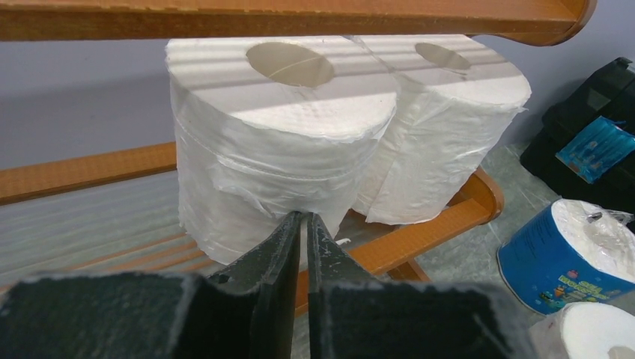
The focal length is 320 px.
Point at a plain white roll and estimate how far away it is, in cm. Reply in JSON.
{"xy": [283, 100], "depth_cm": 12.3}
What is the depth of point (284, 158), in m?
0.12
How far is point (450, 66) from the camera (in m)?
0.20
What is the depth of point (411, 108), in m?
0.17
